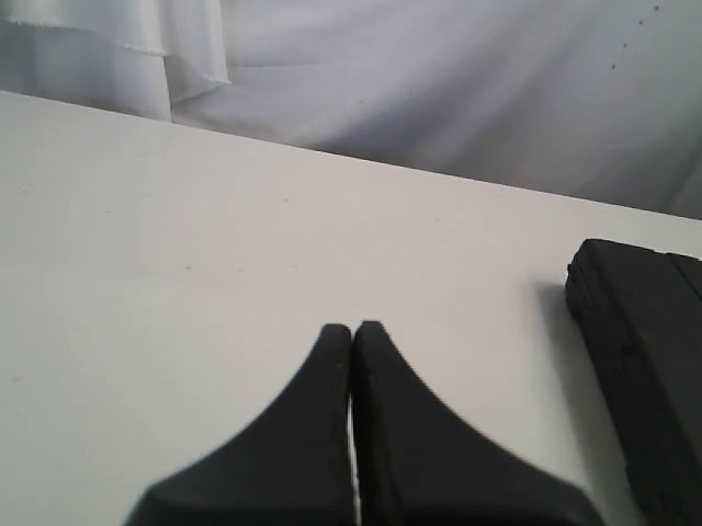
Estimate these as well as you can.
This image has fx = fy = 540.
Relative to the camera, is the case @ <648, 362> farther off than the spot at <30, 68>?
No
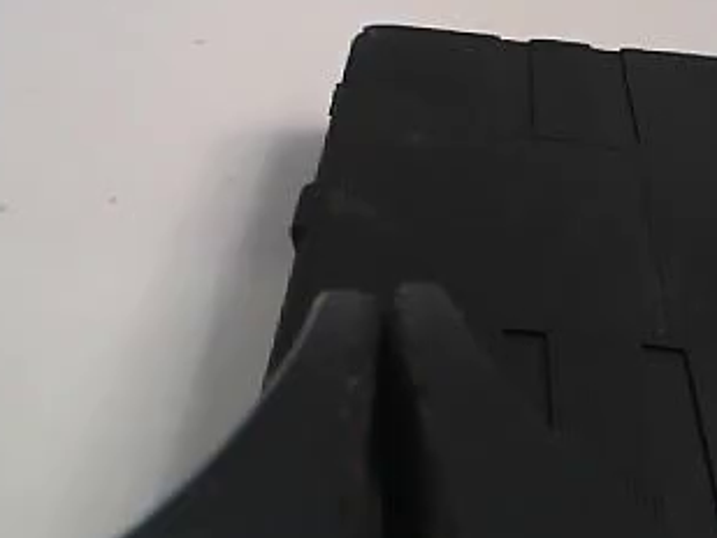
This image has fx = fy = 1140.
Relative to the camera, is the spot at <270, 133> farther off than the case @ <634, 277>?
Yes
